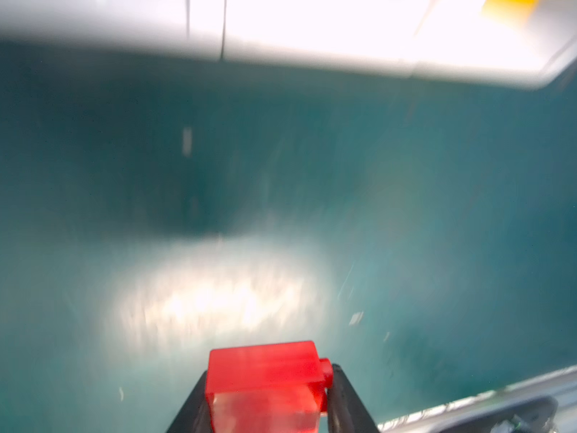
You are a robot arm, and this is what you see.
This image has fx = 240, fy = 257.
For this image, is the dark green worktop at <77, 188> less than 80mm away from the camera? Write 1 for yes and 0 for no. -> 0
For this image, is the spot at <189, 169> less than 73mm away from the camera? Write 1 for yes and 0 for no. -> 0
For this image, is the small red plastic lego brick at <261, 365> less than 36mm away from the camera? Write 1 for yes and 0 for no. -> 0
